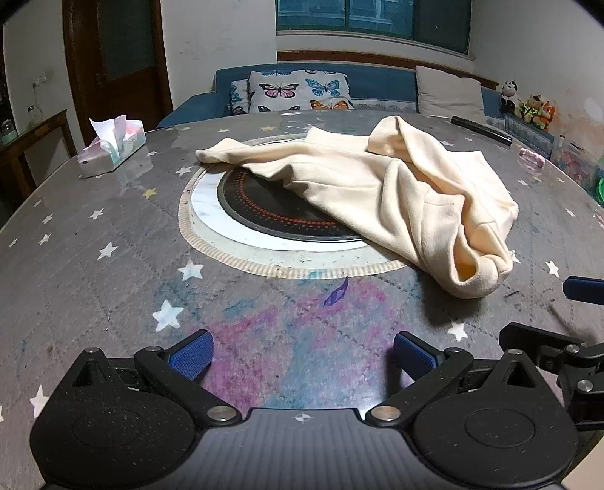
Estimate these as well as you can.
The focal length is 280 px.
### Of the two, point (x=220, y=436) and point (x=467, y=276), which is closest to the camera?
point (x=220, y=436)

### Pick the farther one: point (x=340, y=201) or point (x=501, y=80).
point (x=501, y=80)

### What is the distance between the camera and point (x=412, y=102) in centimetres? A rough figure will do.
167

### What's the depth to point (x=407, y=463) in centimetres? A rough figure will do.
4

